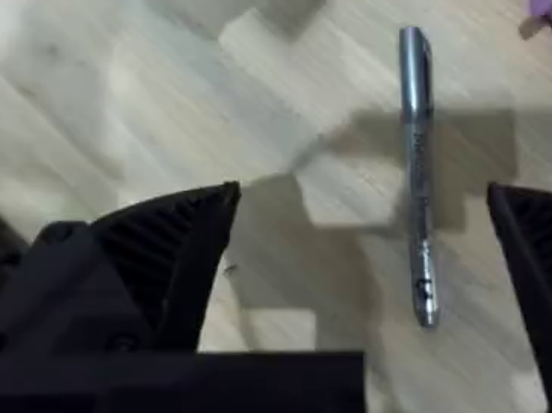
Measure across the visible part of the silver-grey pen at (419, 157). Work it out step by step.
Real size ≈ 14.2 cm
Opposite edges: (413, 27), (427, 326)
Size in the image = √((427 - 413)² + (326 - 27)²) = 299 px
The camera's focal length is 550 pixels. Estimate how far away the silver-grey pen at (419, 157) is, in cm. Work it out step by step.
Distance = focal length × real size / size in the image = 550 × 14.2 / 299 = 26.1 cm
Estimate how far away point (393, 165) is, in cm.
27.3
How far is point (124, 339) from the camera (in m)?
0.111
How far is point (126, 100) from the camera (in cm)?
29.3
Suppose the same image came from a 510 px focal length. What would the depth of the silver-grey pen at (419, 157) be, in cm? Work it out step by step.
Distance = focal length × real size / size in the image = 510 × 14.2 / 299 = 24.2 cm
